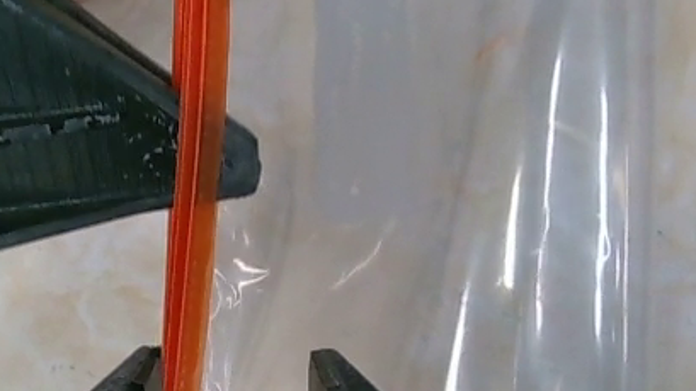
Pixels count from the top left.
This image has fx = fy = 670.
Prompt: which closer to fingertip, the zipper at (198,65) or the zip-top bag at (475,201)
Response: The zipper

